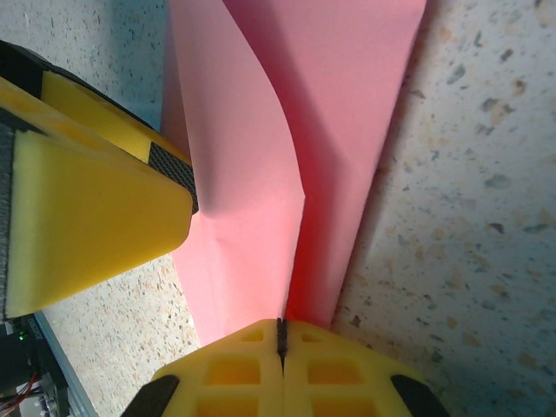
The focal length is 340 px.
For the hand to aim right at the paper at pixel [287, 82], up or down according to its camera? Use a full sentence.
Pointing the TCP at the paper at pixel [287, 82] means moving it in the image up.
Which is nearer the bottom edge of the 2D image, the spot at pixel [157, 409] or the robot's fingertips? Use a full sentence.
The spot at pixel [157, 409] is closer to the bottom edge than the robot's fingertips.
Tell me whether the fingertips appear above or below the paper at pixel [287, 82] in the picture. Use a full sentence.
The fingertips appear below the paper at pixel [287, 82] in the picture.
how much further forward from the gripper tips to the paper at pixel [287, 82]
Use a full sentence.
Along where the gripper points, the separation between its tips and the paper at pixel [287, 82] is 23 millimetres.
